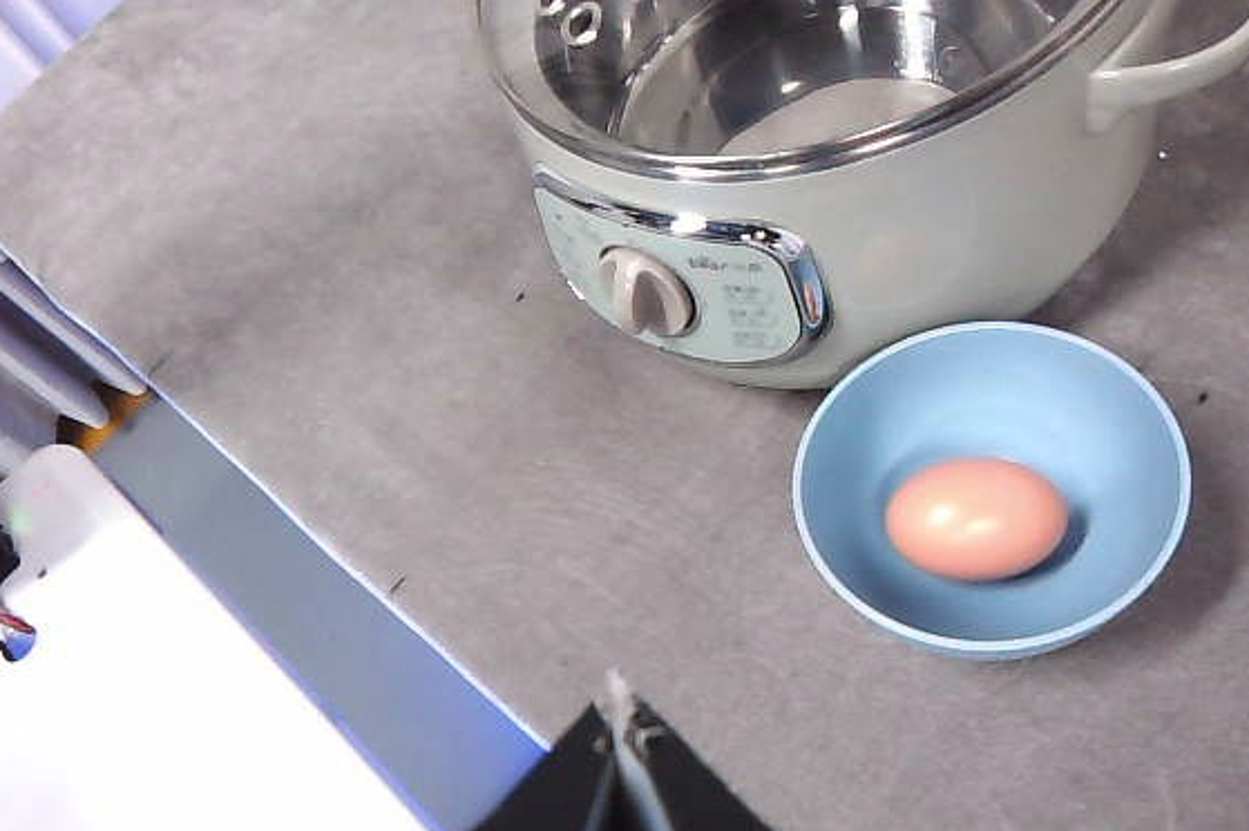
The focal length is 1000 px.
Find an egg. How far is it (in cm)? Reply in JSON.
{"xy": [977, 517], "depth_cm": 34.1}
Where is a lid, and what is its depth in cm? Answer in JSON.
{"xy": [700, 88], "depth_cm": 45.4}
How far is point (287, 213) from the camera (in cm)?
57.8
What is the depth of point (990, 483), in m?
0.35
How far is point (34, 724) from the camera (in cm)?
47.3
